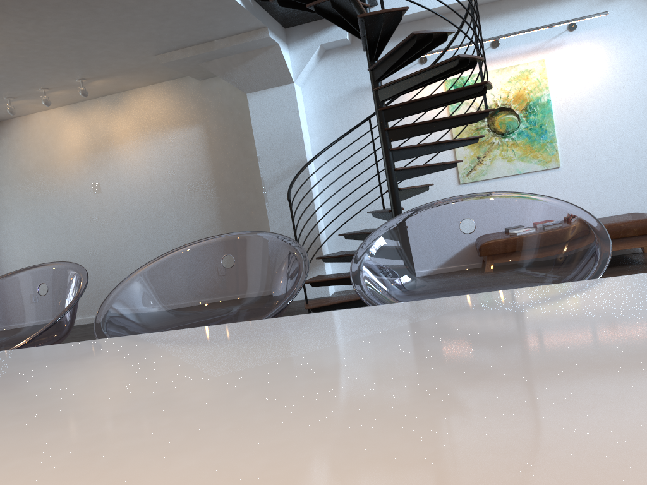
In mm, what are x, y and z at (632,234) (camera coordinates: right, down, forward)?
(2922, -75, 5294)

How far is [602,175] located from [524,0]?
82.5 inches

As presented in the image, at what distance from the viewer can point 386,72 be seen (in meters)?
4.97

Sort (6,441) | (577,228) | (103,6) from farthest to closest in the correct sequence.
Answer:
(103,6) > (577,228) > (6,441)

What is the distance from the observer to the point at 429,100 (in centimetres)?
491

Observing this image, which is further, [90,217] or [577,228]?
[90,217]

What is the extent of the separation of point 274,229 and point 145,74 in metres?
2.43

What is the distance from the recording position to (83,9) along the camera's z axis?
15.2 feet

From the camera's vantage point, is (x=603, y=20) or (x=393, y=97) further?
(x=603, y=20)

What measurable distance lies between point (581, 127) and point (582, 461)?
21.4 ft

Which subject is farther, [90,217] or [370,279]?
[90,217]

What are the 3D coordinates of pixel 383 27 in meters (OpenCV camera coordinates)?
(0.48, -1.73, 4.50)

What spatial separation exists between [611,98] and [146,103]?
219 inches

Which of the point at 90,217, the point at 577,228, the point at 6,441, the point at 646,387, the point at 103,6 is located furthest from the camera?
the point at 90,217

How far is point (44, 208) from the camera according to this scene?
781 cm

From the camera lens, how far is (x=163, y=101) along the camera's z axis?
7248mm

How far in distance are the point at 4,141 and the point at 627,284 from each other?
8.73 meters

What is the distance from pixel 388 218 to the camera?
544cm

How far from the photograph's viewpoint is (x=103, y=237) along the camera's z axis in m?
7.65

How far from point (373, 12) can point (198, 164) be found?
147 inches

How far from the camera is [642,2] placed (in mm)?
5897

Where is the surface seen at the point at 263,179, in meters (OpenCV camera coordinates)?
(-0.72, -0.75, 6.73)

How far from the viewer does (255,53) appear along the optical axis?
20.5 ft
